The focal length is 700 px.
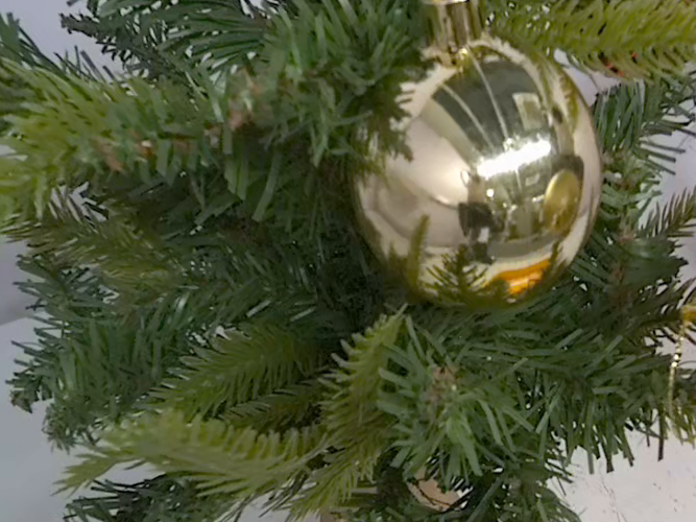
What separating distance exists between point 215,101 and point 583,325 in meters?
0.109

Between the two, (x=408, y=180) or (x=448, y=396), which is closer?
(x=448, y=396)

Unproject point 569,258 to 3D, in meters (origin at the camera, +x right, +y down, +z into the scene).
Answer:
(0.050, -0.001, 0.156)

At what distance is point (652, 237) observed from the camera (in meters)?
0.188

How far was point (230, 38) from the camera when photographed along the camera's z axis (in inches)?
9.03

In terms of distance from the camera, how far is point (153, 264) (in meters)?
0.287

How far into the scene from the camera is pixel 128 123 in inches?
6.59

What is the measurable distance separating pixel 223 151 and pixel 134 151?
0.018 m

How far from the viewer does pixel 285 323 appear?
0.272 metres

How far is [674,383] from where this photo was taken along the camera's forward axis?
0.183m

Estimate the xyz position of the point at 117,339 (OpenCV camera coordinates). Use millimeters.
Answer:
(-69, 26, 248)

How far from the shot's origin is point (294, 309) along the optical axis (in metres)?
0.270

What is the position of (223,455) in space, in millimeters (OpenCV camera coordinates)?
(-23, 36, 145)

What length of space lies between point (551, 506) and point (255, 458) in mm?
80

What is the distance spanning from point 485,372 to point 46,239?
0.586 feet

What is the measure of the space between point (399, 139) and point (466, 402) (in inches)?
2.10

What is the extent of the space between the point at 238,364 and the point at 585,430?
13.3 centimetres

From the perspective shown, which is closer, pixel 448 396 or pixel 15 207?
pixel 448 396

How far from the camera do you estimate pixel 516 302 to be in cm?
16.4

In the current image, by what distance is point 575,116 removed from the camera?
5.86 inches
